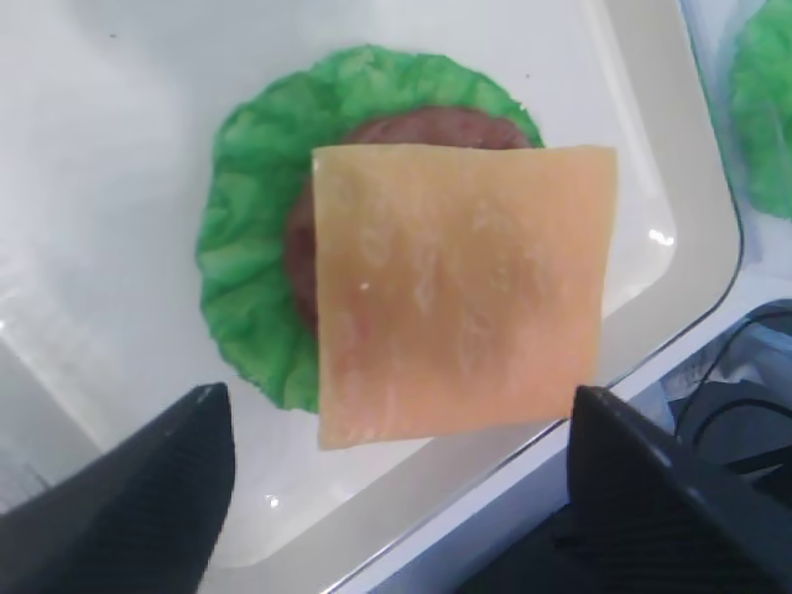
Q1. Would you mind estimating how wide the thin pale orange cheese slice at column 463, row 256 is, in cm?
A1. Roughly 7.8 cm.

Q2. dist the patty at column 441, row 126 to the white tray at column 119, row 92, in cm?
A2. Roughly 9.1 cm in a straight line.

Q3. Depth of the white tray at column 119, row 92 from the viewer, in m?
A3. Roughly 0.172 m from the viewpoint.

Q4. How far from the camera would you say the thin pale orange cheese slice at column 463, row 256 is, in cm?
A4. I'd say 15.4 cm.

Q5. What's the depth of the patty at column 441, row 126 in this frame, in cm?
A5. I'd say 16.2 cm.

